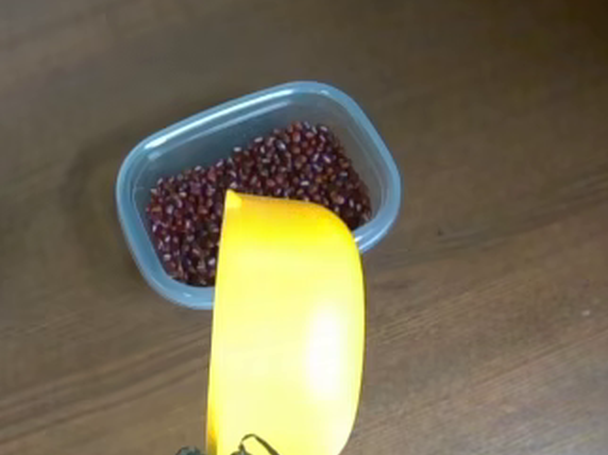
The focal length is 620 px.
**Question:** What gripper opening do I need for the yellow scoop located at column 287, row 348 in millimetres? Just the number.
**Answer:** 26

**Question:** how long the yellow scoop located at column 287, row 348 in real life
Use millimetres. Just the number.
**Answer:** 45

